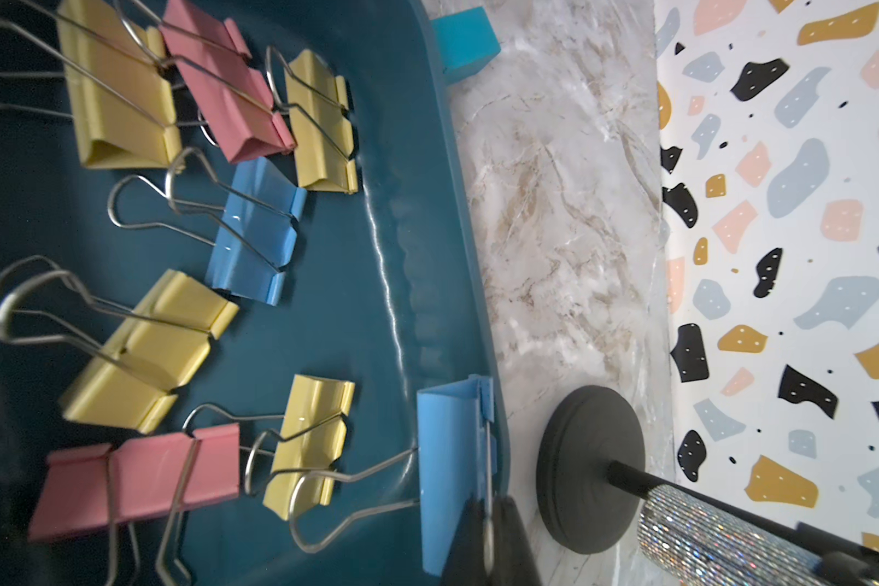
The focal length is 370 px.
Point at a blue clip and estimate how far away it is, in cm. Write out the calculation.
Pixel: (450, 464)
Edges: (419, 477), (493, 474)
Apparent span = √((493 − 419)² + (477 − 474)²) = 74 px
Real span ≈ 2.1 cm
Depth = focal length × real span ÷ apparent span = 370 × 2.1 ÷ 74 = 10.5 cm
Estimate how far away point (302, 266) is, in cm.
17.1
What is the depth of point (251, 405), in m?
0.156
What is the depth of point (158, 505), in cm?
12.3
